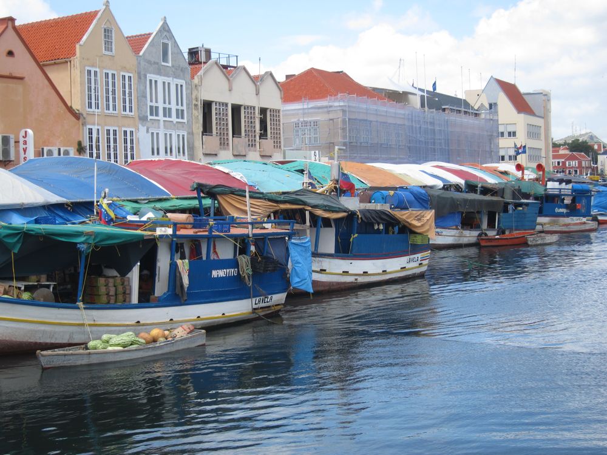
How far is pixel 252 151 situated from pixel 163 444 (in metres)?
36.2

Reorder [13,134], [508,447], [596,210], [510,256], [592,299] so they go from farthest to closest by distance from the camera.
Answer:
[596,210], [510,256], [13,134], [592,299], [508,447]

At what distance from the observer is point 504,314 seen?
24641 mm

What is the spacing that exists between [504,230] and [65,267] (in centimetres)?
3637

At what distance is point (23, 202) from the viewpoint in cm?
2361

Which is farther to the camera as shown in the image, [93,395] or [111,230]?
[111,230]

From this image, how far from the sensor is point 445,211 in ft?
145

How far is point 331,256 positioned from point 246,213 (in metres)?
4.33

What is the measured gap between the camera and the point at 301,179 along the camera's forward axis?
38.7 meters

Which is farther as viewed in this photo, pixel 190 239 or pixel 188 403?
pixel 190 239

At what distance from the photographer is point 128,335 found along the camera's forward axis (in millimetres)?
18547

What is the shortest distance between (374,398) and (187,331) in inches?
249

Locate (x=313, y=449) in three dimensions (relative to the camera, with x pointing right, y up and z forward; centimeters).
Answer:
(18, -393, 1288)

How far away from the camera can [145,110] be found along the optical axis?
3991 centimetres

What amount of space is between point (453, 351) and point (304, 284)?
22.7ft

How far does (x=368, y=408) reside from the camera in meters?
14.9

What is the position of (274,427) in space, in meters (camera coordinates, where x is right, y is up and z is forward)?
(-0.56, -3.80, 13.86)

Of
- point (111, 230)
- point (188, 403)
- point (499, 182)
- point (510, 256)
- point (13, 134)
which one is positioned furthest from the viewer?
point (499, 182)

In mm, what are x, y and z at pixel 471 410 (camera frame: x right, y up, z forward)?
(3395, -3689, 14688)

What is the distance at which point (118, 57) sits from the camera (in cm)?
3794

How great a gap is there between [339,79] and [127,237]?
51.7m

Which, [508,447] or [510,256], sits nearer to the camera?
[508,447]

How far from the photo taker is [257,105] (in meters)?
48.7
